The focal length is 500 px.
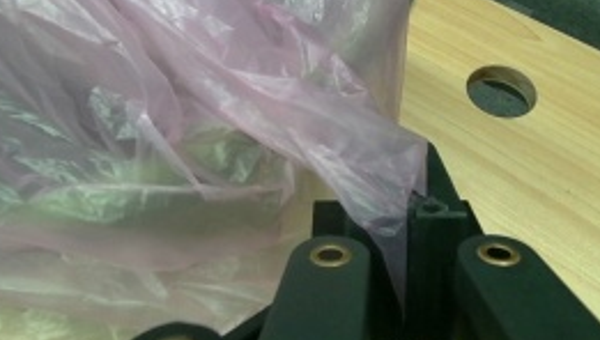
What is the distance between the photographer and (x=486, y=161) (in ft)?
1.024

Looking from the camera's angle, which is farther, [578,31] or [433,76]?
[578,31]

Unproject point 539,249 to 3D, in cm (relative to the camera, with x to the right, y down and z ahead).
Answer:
(13.7, 4.6, 27.9)

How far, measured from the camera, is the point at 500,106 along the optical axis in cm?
34.2

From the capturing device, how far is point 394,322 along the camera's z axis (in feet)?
0.270

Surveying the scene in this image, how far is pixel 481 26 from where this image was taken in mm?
378

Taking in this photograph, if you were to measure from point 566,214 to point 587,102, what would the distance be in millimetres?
95

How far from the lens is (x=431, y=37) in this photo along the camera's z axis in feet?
1.226

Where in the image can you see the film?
(83, 65)

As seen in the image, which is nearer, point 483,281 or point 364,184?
point 483,281

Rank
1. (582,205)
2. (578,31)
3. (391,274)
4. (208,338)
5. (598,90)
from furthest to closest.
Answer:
(578,31) > (598,90) > (582,205) > (391,274) > (208,338)

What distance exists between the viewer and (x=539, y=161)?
309mm

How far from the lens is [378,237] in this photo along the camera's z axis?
80 mm

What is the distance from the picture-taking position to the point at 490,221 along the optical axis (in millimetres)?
291

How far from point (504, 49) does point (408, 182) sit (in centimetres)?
32.2

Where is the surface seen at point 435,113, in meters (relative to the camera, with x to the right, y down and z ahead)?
(0.093, -0.039, 0.335)

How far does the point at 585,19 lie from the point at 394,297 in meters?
1.470

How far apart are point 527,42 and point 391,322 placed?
34.7cm
